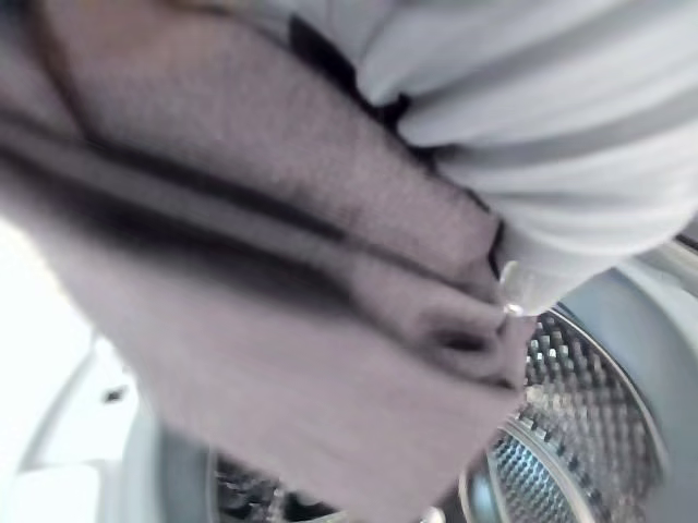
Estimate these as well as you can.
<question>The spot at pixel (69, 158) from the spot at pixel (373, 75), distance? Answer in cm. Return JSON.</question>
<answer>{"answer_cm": 5.6}</answer>
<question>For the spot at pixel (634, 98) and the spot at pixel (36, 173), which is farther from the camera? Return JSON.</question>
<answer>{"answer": "spot at pixel (36, 173)"}</answer>
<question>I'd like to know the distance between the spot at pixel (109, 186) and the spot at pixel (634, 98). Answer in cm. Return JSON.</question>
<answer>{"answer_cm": 8.2}</answer>
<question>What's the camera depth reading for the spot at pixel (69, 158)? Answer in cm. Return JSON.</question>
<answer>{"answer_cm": 6.1}</answer>
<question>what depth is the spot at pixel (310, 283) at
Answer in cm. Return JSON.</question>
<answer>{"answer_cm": 7.1}</answer>
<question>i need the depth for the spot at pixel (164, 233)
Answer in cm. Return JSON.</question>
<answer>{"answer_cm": 6.7}</answer>
